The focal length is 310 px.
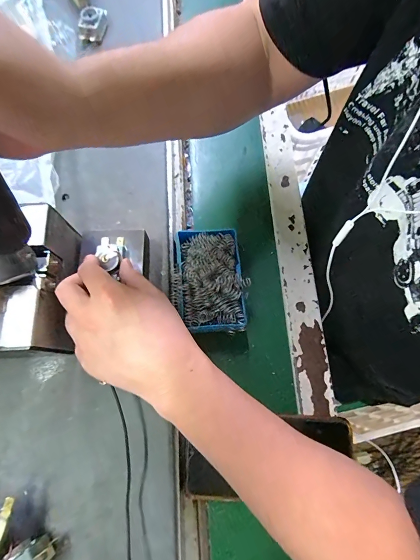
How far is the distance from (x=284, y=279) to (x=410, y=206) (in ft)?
0.487

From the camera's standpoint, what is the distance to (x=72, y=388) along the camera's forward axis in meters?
0.304

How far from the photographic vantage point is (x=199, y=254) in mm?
342

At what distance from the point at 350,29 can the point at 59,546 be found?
1.617 ft

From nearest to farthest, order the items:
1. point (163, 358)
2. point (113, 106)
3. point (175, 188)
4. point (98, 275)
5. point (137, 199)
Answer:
point (113, 106) < point (163, 358) < point (98, 275) < point (137, 199) < point (175, 188)

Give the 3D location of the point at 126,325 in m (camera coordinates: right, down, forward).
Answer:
(-0.062, 0.034, 0.228)

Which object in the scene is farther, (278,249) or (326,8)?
(278,249)

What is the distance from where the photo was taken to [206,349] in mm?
344

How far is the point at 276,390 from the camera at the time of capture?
33.6 cm

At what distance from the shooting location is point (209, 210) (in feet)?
1.358

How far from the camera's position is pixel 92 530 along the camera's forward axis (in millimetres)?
270

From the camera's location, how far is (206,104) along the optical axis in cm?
25.8

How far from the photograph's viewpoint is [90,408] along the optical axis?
0.974 ft

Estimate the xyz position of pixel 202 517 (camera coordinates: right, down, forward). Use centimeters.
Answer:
(-0.7, 23.0, 29.9)

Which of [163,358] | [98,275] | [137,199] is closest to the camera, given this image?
[163,358]

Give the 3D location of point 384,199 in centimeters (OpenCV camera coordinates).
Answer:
(15.3, -7.1, 27.1)

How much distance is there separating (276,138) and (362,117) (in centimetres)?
16.5

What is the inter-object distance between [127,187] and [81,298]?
0.559ft

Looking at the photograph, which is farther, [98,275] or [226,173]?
[226,173]

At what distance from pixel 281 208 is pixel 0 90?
324mm

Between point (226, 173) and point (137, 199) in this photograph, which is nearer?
point (137, 199)

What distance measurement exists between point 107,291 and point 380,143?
264mm

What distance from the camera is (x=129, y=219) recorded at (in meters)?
0.356
